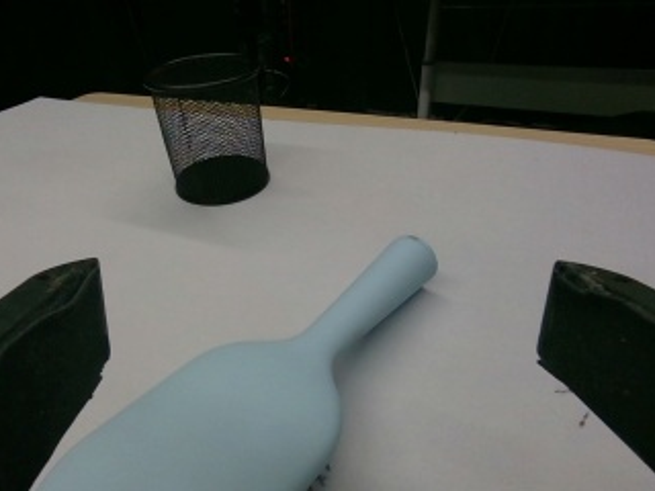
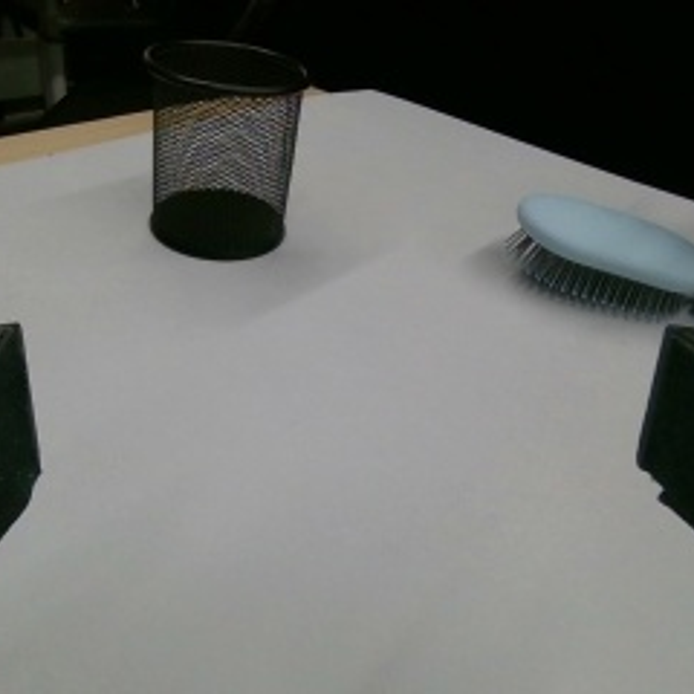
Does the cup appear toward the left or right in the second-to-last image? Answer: Left.
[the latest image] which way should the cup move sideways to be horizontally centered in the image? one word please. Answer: Right.
